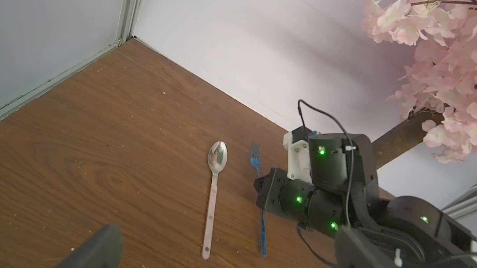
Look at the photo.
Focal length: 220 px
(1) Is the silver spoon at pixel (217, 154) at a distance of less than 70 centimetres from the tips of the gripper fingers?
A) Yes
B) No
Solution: A) Yes
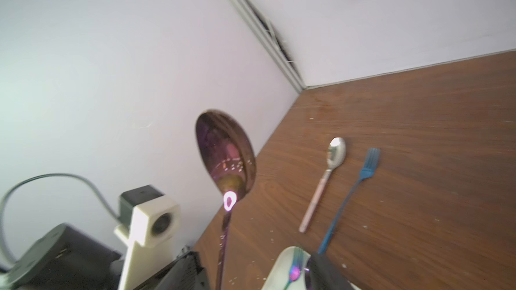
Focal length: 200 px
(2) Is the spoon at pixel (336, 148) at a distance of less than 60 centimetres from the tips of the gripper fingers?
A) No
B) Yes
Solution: B) Yes
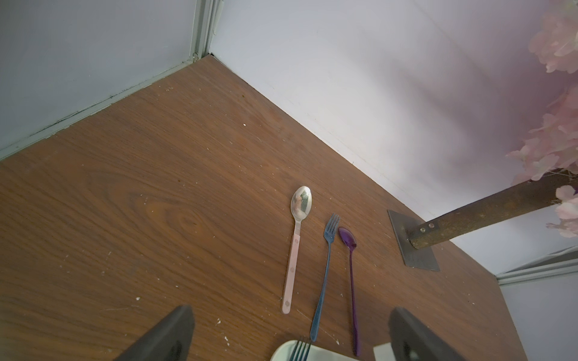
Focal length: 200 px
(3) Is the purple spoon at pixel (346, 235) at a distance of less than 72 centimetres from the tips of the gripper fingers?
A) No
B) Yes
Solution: B) Yes
